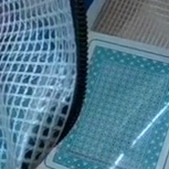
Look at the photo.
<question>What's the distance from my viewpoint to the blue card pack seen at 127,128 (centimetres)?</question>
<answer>21.8 cm</answer>
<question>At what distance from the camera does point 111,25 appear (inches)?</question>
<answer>9.9 in</answer>
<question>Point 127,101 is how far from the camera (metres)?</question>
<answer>0.224 m</answer>
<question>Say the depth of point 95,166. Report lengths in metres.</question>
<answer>0.208 m</answer>
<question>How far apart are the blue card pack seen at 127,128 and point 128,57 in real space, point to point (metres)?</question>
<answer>0.044 m</answer>
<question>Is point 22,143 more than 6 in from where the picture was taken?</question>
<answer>No</answer>
